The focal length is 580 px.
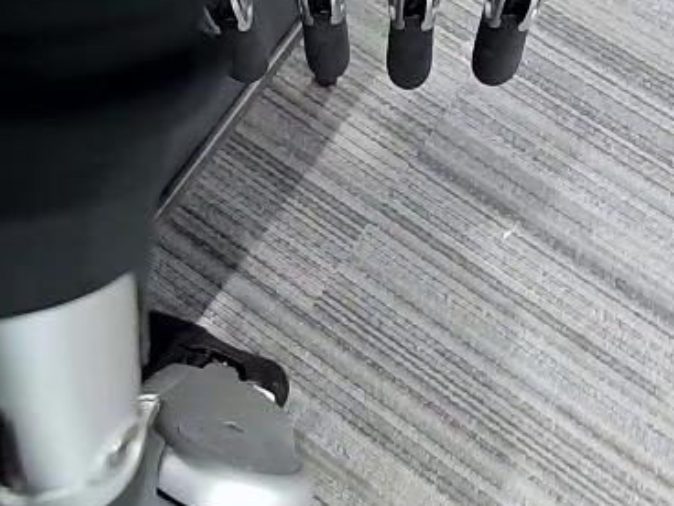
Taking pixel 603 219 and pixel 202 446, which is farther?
pixel 603 219

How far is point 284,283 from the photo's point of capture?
1.916ft

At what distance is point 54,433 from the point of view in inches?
3.63

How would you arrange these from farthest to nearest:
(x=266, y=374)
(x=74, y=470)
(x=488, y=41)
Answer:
(x=266, y=374) > (x=488, y=41) > (x=74, y=470)

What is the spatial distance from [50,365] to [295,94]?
55.6 centimetres

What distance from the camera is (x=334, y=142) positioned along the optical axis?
0.599 meters

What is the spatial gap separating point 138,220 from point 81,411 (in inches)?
1.29

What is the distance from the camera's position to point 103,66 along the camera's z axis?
0.197 feet

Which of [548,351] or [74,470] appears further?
[548,351]

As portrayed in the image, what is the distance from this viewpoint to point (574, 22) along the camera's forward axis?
1.969 ft

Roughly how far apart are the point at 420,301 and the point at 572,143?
228 mm

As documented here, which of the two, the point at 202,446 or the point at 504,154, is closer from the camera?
the point at 202,446

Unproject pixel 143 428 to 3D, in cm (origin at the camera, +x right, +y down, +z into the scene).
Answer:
(-3.6, 3.2, 11.4)

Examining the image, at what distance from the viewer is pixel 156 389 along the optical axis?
30.4 centimetres

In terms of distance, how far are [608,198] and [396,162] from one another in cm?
21.9

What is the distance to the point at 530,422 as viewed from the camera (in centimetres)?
55.4

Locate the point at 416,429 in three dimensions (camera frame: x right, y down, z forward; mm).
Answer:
(76, 165, 560)

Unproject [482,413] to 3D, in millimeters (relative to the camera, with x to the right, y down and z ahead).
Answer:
(138, 150, 558)

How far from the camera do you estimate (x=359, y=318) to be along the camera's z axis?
1.886 feet

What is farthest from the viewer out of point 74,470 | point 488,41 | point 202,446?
point 202,446

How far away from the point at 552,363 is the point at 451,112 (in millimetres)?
270

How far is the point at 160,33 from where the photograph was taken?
6.3cm

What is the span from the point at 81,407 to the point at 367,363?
1.609ft
